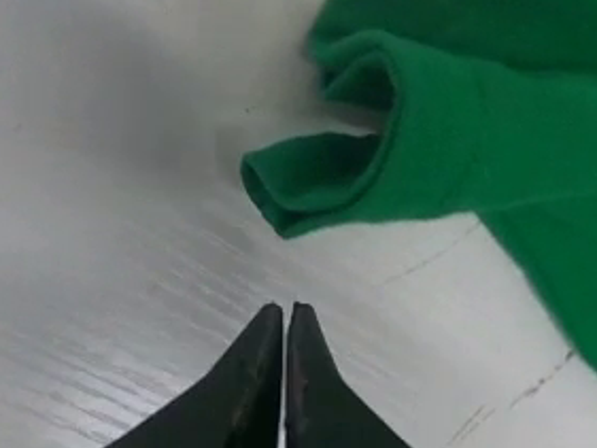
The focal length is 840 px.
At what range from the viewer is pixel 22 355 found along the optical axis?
0.166 meters

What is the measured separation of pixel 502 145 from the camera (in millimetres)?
136

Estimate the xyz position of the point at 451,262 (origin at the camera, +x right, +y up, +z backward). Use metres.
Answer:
(0.036, -0.009, -0.194)

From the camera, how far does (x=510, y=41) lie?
169 millimetres

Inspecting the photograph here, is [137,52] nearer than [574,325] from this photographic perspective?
Yes

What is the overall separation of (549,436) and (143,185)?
0.135 metres

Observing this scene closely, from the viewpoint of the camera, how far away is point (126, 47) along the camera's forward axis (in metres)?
0.153

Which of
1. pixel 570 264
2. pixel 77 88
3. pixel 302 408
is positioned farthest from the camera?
pixel 570 264

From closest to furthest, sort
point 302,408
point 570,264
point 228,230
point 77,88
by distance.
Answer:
point 302,408 → point 77,88 → point 228,230 → point 570,264

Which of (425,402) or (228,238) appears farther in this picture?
(425,402)

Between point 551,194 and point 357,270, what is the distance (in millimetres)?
53

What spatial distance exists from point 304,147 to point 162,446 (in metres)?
0.079

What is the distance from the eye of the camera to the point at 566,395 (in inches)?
8.80

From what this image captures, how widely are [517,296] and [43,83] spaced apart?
0.122 metres

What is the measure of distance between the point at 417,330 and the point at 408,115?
0.283 ft

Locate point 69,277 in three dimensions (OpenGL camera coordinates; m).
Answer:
(-0.045, -0.010, -0.164)

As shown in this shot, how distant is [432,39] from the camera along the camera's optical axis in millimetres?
165

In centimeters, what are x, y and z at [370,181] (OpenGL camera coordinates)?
(1.1, 0.6, -12.6)

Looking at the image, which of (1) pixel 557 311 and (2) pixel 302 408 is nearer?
(2) pixel 302 408

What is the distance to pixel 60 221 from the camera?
159 millimetres

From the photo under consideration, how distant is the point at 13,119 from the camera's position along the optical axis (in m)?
0.150

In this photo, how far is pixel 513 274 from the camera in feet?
0.664

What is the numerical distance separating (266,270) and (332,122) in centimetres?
3.4
